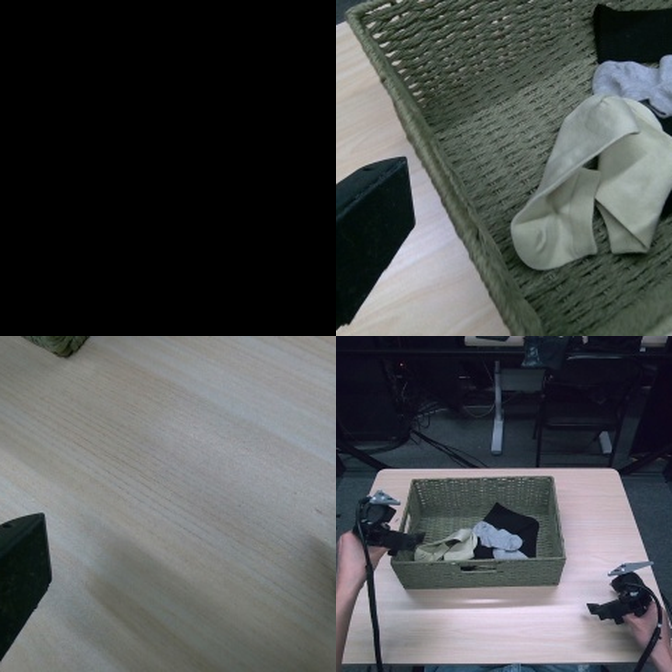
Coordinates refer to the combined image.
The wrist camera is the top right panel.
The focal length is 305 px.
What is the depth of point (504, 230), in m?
0.26
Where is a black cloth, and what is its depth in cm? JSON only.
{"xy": [664, 33], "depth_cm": 32.5}
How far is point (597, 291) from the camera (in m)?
0.23
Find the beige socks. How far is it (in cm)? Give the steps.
Location: (608, 182)
Opposite edges: (565, 264), (646, 108)
Apparent size = sqrt((646 - 565)**2 + (264 - 108)**2) = 176 px
True size ~ 14.8 cm
Depth = focal length * true size / apparent size = 305 * 14.8 / 176 = 25.6 cm
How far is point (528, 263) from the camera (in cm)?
23.6
